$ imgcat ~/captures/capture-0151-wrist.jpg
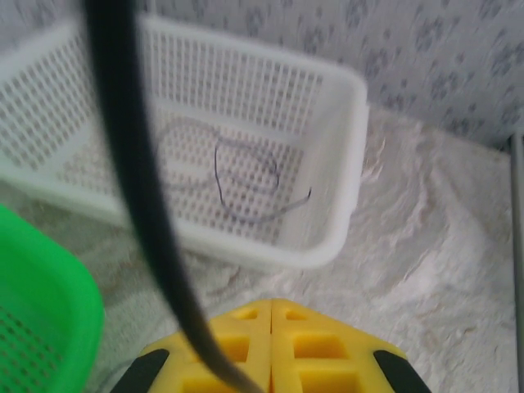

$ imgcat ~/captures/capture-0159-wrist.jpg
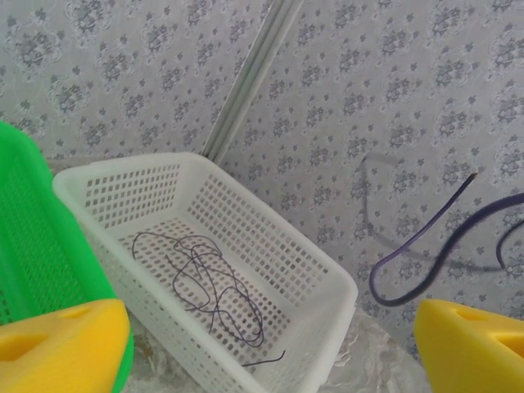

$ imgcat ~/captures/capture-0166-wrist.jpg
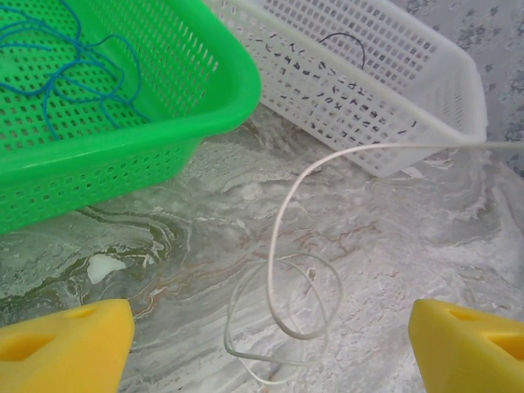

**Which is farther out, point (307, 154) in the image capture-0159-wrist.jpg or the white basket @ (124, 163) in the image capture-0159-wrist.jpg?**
point (307, 154) in the image capture-0159-wrist.jpg

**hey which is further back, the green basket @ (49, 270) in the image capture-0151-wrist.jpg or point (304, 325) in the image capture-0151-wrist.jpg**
the green basket @ (49, 270) in the image capture-0151-wrist.jpg

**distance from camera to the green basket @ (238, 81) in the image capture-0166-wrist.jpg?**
roughly 0.212 m

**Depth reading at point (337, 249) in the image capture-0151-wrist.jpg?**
roughly 0.221 m

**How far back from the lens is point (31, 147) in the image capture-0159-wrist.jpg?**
roughly 0.367 m

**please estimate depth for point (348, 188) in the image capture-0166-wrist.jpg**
roughly 0.339 m

